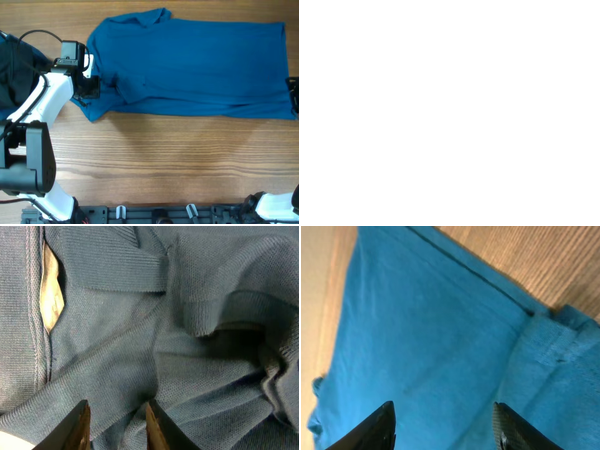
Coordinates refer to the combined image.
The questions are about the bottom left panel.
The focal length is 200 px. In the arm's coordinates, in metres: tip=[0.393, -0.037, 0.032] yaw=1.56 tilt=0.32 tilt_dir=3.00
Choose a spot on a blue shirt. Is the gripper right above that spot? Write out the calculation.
Blue shirt: at (106, 350)
Where the gripper would land: (116, 384)
Offset right in the image ≈ -0.006 m
Offset up in the image ≈ 0.022 m
Image right, in the arm's axes = (cos(yaw), sin(yaw)) = (cos(1.56), sin(1.56)) = (0.011, 1.000)
Image up, in the arm's axes = (-sin(yaw), cos(yaw)) = (-1.000, 0.011)
Move = offset right × image right + offset up × image up = -0.006 × (0.011, 1.000) + 0.022 × (-1.000, 0.011) = (-0.022, -0.006) m
Target = tip + move = (0.393, -0.037) + (-0.022, -0.006) = (0.371, -0.043) m
Length of the move = √((-0.022)² + (-0.006)²) = 0.023 m
Lined up (within 0.02 m)? 0.023 ≥ 0.02, so no
